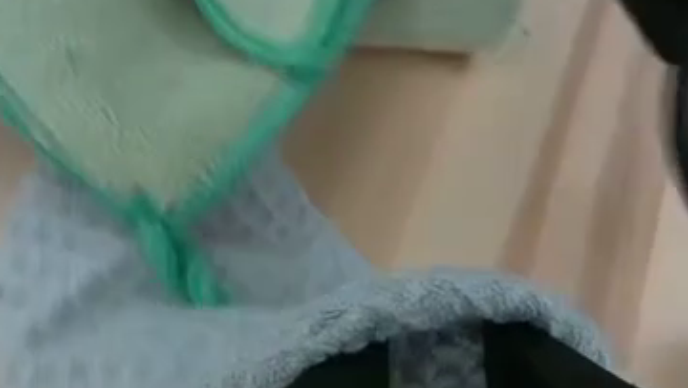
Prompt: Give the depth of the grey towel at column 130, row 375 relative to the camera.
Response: 5.1 inches

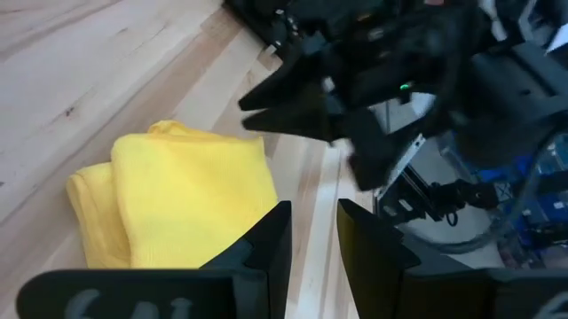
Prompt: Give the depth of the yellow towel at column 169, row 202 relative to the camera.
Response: 8.7 inches

